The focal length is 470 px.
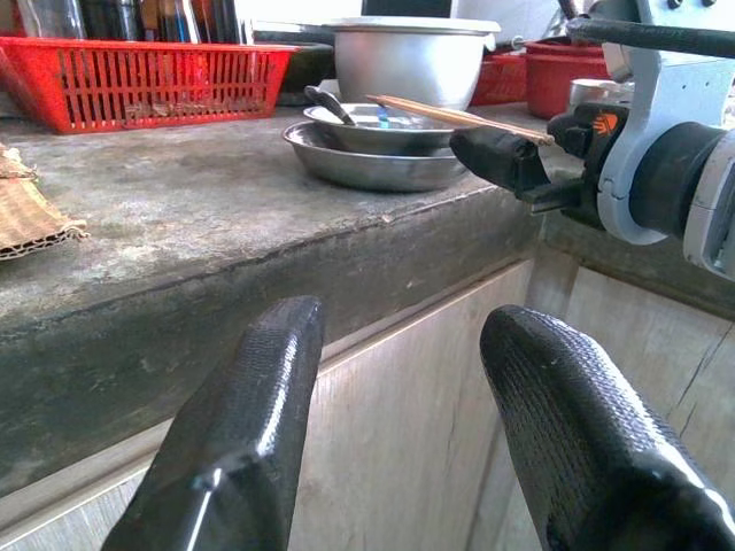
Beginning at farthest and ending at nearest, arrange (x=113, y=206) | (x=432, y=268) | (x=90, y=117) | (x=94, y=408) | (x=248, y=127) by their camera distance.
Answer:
1. (x=248, y=127)
2. (x=90, y=117)
3. (x=432, y=268)
4. (x=113, y=206)
5. (x=94, y=408)

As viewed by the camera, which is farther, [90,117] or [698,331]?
[90,117]

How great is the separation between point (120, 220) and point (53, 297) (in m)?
0.087

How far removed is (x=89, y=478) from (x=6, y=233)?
121 mm

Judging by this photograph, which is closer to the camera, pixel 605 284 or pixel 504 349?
pixel 504 349

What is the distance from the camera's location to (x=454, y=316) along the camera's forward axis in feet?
1.309

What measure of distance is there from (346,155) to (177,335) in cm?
15.7

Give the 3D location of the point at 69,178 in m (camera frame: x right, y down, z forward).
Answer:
(-0.216, -0.068, 0.332)

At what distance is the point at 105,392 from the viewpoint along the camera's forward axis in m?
0.204

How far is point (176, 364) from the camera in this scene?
0.732ft

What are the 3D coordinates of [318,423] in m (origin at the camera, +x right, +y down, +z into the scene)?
(-0.036, 0.103, 0.322)

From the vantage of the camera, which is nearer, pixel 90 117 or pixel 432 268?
pixel 432 268

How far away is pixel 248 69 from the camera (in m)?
0.552

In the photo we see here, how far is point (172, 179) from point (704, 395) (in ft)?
1.595

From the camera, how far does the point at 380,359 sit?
1.125 feet

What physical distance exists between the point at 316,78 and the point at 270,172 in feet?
1.385

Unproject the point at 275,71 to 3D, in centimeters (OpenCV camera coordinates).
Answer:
(-11.9, -24.9, 57.4)

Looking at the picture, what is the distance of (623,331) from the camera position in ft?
1.482

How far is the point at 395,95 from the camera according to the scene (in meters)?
0.610

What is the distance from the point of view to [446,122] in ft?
1.170

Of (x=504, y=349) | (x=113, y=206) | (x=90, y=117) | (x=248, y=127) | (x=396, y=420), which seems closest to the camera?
(x=504, y=349)

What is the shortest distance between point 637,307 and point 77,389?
0.440 meters

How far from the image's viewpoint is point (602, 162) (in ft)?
0.683
